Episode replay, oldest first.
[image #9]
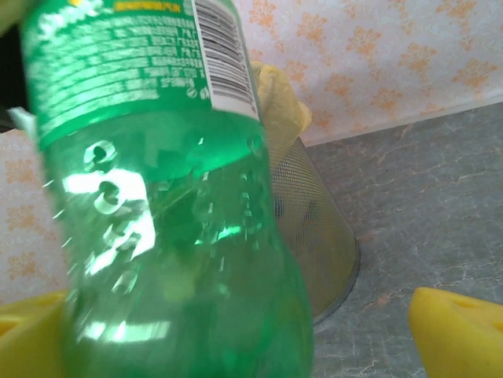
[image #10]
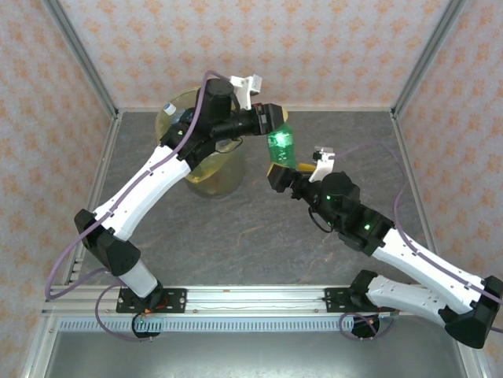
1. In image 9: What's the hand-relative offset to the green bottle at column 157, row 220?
left 2.1 cm, then up 3.8 cm, then back 1.3 cm
